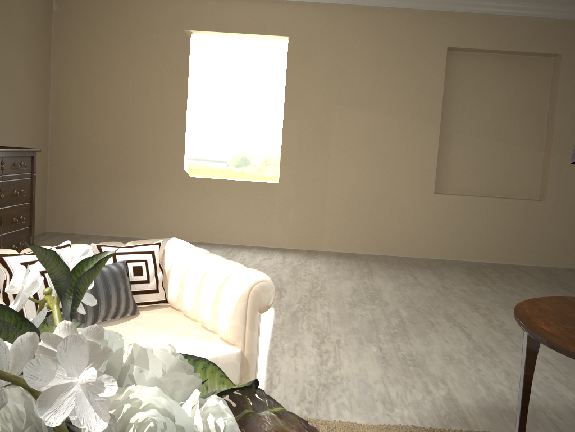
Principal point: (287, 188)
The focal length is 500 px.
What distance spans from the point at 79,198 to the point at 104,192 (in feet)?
0.81

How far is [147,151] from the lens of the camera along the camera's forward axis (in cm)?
462

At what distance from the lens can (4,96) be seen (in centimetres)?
389

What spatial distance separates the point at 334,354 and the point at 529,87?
3.57 metres

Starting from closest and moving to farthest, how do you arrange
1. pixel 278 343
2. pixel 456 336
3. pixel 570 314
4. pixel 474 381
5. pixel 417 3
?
pixel 570 314 → pixel 474 381 → pixel 278 343 → pixel 456 336 → pixel 417 3

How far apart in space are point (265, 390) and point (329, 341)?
616mm

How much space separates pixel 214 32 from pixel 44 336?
4.48 m

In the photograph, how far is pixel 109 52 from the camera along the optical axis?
456cm

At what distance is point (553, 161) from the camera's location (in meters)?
4.56

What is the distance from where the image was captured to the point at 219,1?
4506 mm

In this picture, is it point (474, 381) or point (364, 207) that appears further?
point (364, 207)

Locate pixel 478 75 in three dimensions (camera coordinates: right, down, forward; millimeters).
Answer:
(1786, -1063, 4659)

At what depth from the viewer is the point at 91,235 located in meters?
4.66

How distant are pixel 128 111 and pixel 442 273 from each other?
123 inches

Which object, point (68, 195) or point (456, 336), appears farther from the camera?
point (68, 195)

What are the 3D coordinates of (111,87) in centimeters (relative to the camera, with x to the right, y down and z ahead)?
(-162, -94, 458)

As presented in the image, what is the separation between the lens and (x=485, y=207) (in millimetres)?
4609

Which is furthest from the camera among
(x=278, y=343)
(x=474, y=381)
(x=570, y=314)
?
(x=278, y=343)

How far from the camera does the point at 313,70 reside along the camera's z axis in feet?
14.9

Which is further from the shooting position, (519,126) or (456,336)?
(519,126)

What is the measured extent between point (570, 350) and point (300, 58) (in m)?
3.77

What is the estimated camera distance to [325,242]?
4659mm

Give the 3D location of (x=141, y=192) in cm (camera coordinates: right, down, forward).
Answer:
(-136, 3, 466)
